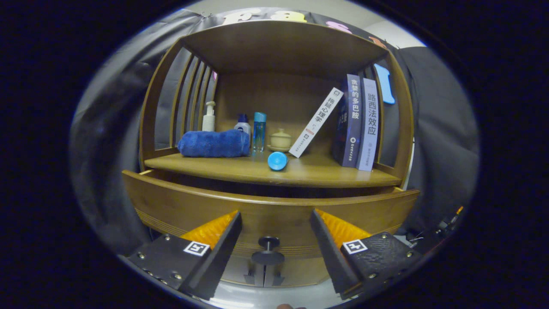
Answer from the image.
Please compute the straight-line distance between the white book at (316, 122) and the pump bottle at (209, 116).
Around 34.1 centimeters
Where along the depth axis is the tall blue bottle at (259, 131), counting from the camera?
Around 43.3 centimeters
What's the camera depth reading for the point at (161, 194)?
Around 13.5 centimeters
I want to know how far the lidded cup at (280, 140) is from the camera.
Around 41.8 centimeters
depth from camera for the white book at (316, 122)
Around 34.0 centimeters
